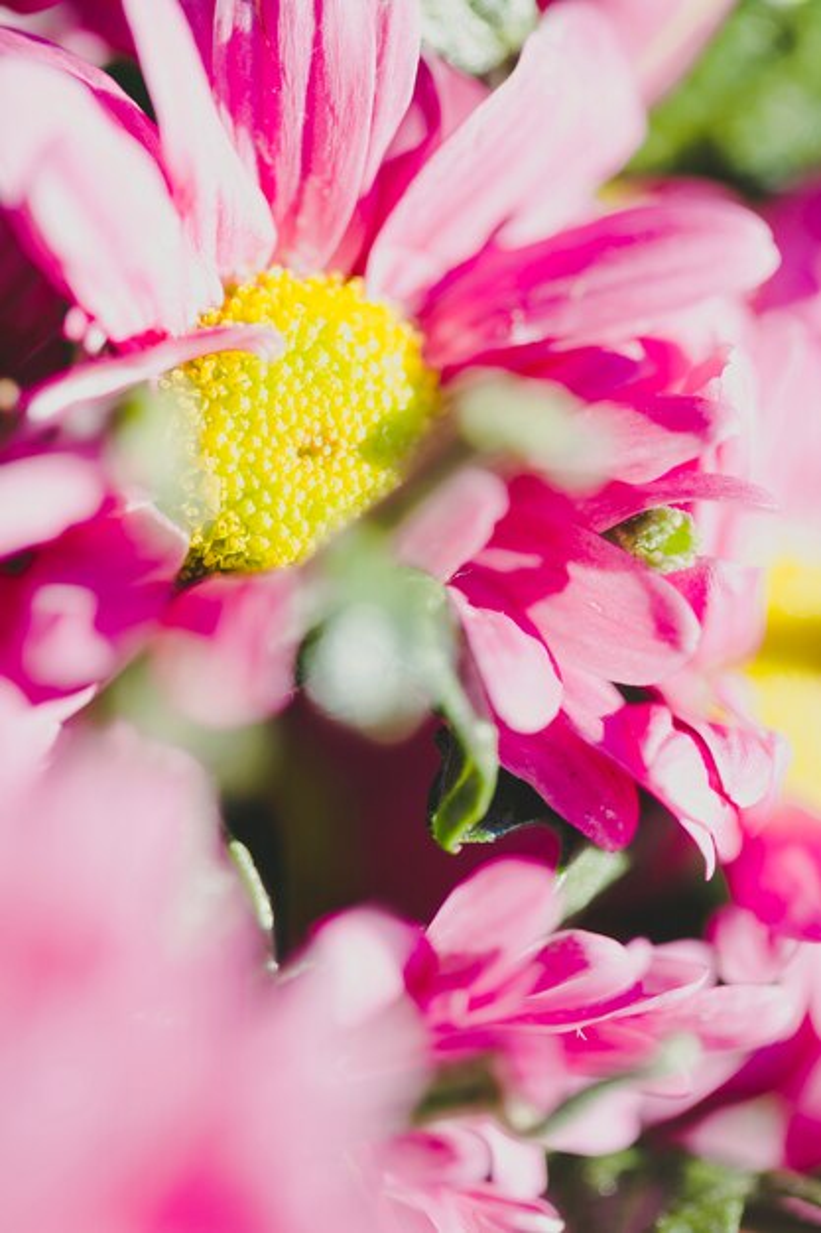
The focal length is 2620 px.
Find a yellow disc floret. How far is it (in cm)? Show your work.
Pixel: (292, 420)
Edge pixels: (193, 574), (371, 302)
Size in pixels = √((371 − 193)² + (574 − 302)²) = 325 px
Real size ≈ 1.7 cm
Distance = focal length × real size ÷ size in pixels = 2620 × 1.7 ÷ 325 = 13.7 cm
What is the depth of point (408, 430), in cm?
13.9
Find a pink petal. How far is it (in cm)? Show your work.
Pixel: (601, 276)
Edge pixels: (428, 324), (770, 237)
Size in pixels = √((770 − 428)² + (324 − 237)²) = 353 px
Real size ≈ 1.8 cm
Distance = focal length × real size ÷ size in pixels = 2620 × 1.8 ÷ 353 = 13.4 cm
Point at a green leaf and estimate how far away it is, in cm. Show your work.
Pixel: (400, 670)
Edge pixels: (333, 548), (487, 836)
Size in pixels = √((487 − 333)² + (836 − 548)²) = 327 px
Real size ≈ 1.5 cm
Distance = focal length × real size ÷ size in pixels = 2620 × 1.5 ÷ 327 = 12.0 cm
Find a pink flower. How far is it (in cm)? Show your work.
Pixel: (579, 1005)
Edge pixels: (418, 946), (737, 1064)
Size in pixels = √((737 − 418)² + (1064 − 946)²) = 340 px
Real size ≈ 1.6 cm
Distance = focal length × real size ÷ size in pixels = 2620 × 1.6 ÷ 340 = 12.3 cm
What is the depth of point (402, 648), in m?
0.116
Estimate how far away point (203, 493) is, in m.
0.131
